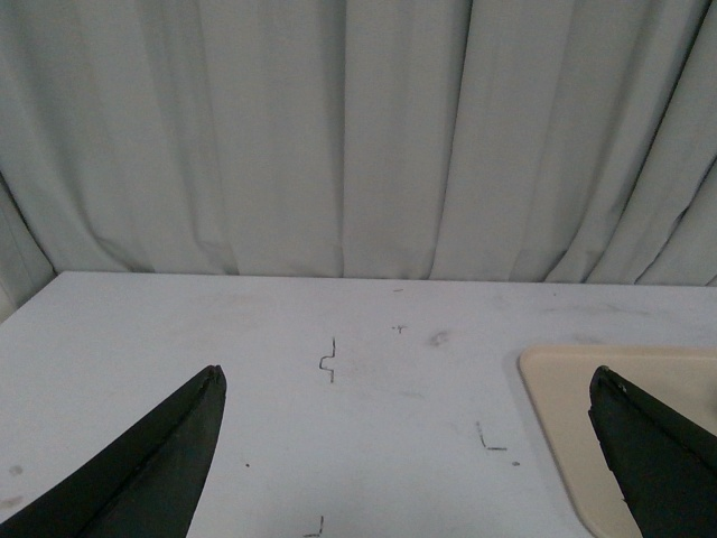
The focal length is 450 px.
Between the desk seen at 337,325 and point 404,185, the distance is 18.5 centimetres.
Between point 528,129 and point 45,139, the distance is 54.0 centimetres.
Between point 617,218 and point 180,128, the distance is 53.8 centimetres.
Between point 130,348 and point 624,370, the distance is 54.5 centimetres.
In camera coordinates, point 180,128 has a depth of 49.5 centimetres.
